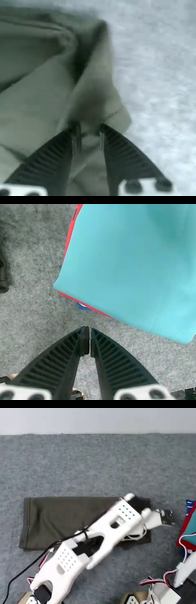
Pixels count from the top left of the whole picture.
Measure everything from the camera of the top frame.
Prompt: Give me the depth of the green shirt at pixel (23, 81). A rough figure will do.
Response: about 12cm

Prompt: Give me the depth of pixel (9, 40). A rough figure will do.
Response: about 10cm

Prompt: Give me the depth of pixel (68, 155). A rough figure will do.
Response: about 11cm

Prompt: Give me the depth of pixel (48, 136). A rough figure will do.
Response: about 14cm

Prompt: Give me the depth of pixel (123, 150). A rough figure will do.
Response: about 10cm

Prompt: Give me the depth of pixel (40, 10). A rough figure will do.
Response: about 10cm

